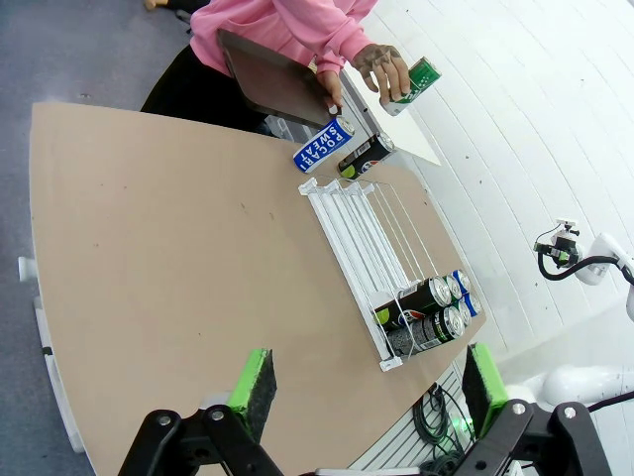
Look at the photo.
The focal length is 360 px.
Can you tell if point <77, 130> is closer to the camera than point <505, 333>? Return a boolean.
=> True
distance point <181, 336> and point <317, 316>
(in millimetres)
=> 235mm.
I want the one farther from the camera, point <513, 106> or point <181, 336>.
=> Point <513, 106>.
